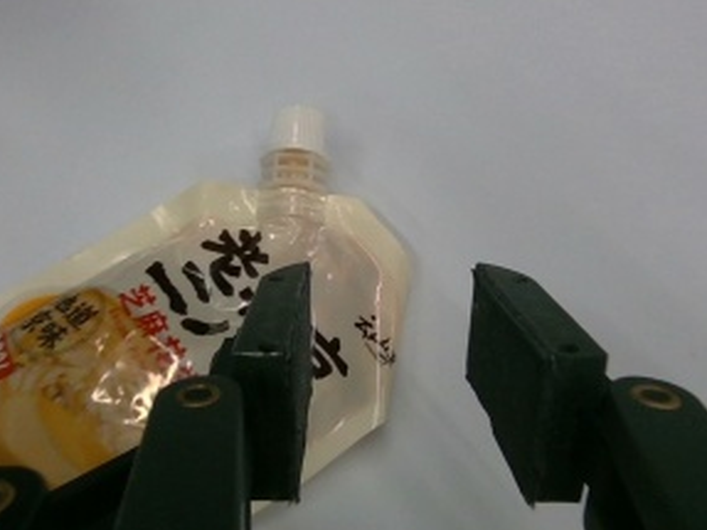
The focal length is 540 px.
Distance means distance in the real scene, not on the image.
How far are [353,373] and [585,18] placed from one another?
0.18 metres

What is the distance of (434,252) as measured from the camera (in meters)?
0.17

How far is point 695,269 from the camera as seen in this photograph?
0.17 m

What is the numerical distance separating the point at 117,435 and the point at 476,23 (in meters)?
0.20

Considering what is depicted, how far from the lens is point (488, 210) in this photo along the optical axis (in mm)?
181

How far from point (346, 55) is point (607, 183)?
0.11m

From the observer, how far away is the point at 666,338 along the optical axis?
0.16m

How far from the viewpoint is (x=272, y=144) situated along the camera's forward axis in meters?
0.18

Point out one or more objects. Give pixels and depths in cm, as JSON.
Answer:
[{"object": "pouch", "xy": [131, 348], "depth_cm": 14.0}]

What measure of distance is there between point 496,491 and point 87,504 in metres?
0.11

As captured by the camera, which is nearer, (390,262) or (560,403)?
(560,403)

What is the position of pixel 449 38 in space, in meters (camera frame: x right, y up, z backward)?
(0.039, 0.092, -0.219)

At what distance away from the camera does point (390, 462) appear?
143 millimetres

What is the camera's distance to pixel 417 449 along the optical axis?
14.5 centimetres

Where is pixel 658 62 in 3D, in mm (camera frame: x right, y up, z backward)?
(121, 80, -214)

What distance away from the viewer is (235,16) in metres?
0.22

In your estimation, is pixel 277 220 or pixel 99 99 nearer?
pixel 277 220
